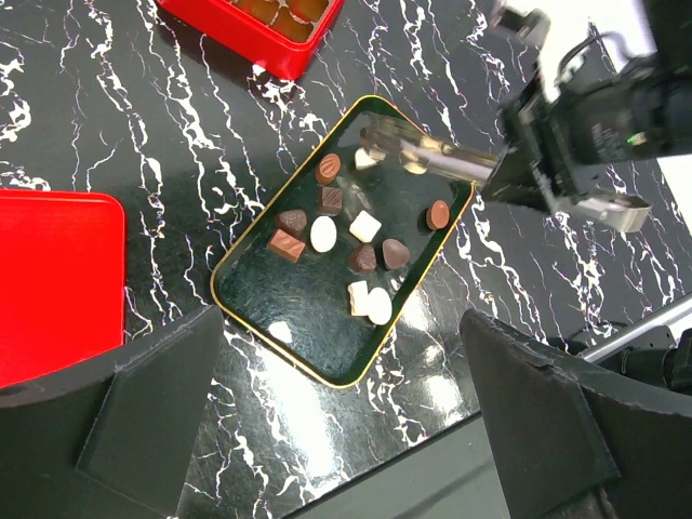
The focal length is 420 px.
**Question:** how much left or right till im lined up with the chocolate at pixel <395, 253>
Use millimeters.
**Answer:** 53 right

**Question:** In which lateral direction, left or right, does the black gold-rimmed tray at pixel <294, 305> sit relative to the gripper?
**Answer:** left

**Question:** Along the gripper's forward direction, how far do the fingertips have left to the black gold-rimmed tray at pixel <294, 305>, in millimeters? Just the number.
**Answer:** 169

**Question:** what's the forward distance to the chocolate at pixel <395, 253> from the fingertips along the gripper's pointing direction
Use millimeters. Just the number.
**Answer:** 230

